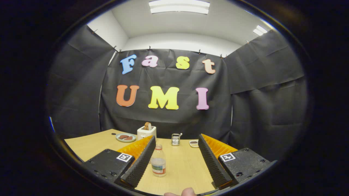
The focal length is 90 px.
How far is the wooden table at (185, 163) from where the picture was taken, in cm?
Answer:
roughly 39.6 cm
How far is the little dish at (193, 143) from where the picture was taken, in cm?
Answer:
roughly 69.2 cm
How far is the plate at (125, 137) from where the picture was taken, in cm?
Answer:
roughly 67.3 cm
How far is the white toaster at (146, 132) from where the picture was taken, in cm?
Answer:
roughly 59.9 cm
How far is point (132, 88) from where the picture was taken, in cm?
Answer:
roughly 104.4 cm
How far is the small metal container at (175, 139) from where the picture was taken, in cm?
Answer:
roughly 70.1 cm
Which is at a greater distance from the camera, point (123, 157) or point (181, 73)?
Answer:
point (181, 73)
